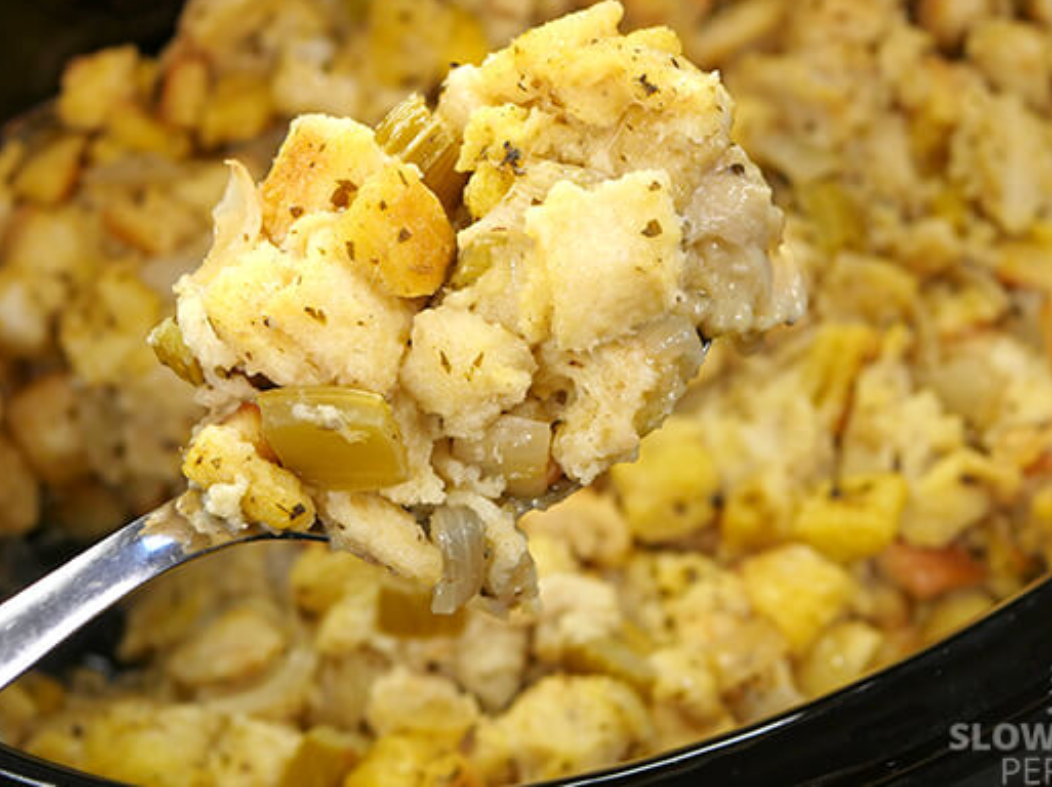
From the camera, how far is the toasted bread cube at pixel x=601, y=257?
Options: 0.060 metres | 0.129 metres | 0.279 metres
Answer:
0.279 metres
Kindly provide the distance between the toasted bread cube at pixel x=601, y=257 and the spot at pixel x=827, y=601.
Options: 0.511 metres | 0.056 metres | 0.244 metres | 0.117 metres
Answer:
0.117 metres
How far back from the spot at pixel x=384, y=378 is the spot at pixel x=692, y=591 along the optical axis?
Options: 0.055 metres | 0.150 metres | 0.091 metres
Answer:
0.091 metres
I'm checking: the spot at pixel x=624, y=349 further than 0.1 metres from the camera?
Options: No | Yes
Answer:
Yes
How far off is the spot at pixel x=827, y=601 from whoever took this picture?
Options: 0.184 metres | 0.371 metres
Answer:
0.371 metres
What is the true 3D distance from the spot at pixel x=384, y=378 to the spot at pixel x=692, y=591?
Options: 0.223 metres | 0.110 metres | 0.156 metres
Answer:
0.110 metres
